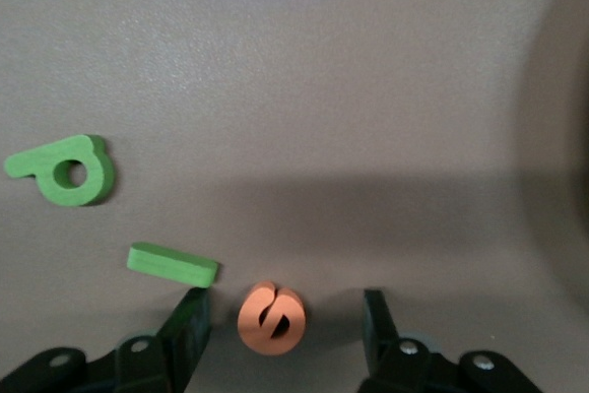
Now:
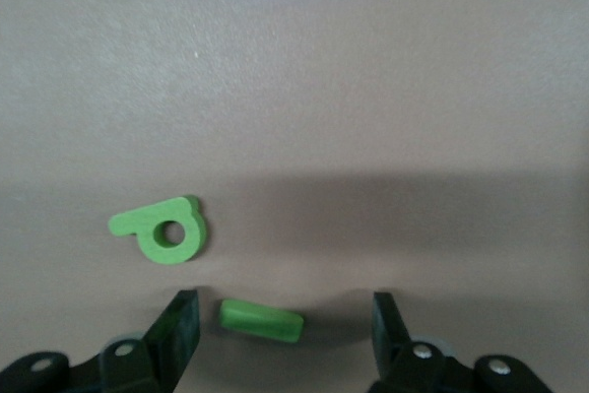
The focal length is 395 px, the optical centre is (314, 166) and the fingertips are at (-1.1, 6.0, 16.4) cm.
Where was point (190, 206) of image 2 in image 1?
[92, 144]
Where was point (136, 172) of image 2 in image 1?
[36, 111]
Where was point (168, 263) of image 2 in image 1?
[70, 205]
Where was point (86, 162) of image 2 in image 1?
out of view
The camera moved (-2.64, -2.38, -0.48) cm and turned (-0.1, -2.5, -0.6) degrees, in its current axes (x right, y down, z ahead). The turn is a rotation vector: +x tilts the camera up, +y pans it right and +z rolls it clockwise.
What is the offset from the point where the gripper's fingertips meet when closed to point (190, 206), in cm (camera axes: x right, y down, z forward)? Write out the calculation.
Match in image 1: (92, 144)
Lens distortion: small
Corrected for the turn = (92, 144) rotated by (0.1, 2.5, 0.6) degrees = (114, 142)
Shift in x = 114 - 190 = -76 px
Pixels from centre = 114 - 314 = -200 px
Depth = (focal length * move right - pixels from centre * move ahead) / shift = (395 * (-2.64) - (-200) * (-0.48)) / (-76) = (-1042.8 - 96) / (-76) = -1138.8 / (-76) = 15.0 cm
Right of the camera = (x - centre x) * depth / focal length = (190 - 314) * 15.0 / 395 = -4.7 cm
Down from the camera = (y - centre y) * depth / focal length = (206 - 166) * 15.0 / 395 = 1.5 cm
Offset = (right, down, depth) - fingertips = (-4.7, 1.5, 15.0) - (-1.1, 6.0, 16.4) = (-3.6, -4.5, -1.4) cm
Between the fingers? no
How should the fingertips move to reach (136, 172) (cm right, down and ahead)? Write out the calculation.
Match in image 1: (36, 111)
Lens distortion: small
Corrected for the turn = (36, 111) rotated by (0.1, 2.5, 0.6) degrees = (62, 109)
Shift in x = 62 - 136 = -74 px
Pixels from centre = 62 - 314 = -252 px
Depth = (focal length * move right - pixels from centre * move ahead) / shift = (395 * (-2.64) - (-252) * (-0.48)) / (-74) = (-1042.8 - 120.96) / (-74) = -1163.76 / (-74) = 15.7 cm
Right of the camera = (x - centre x) * depth / focal length = (136 - 314) * 15.7 / 395 = -7.1 cm
Down from the camera = (y - centre y) * depth / focal length = (172 - 166) * 15.7 / 395 = 0.2 cm
Offset = (right, down, depth) - fingertips = (-7.1, 0.2, 15.7) - (-1.1, 6.0, 16.4) = (-6.0, -5.8, -0.7) cm
Between the fingers? no
